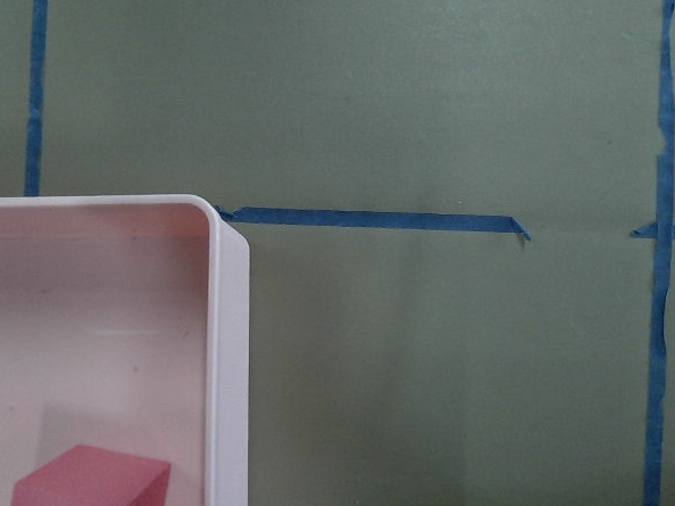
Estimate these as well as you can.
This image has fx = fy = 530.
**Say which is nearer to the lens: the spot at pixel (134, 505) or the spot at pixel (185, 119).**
the spot at pixel (134, 505)

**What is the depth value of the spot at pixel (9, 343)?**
339 mm

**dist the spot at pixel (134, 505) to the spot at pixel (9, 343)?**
142 mm

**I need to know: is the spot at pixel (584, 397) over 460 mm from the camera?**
no

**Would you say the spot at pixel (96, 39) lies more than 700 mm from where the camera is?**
no

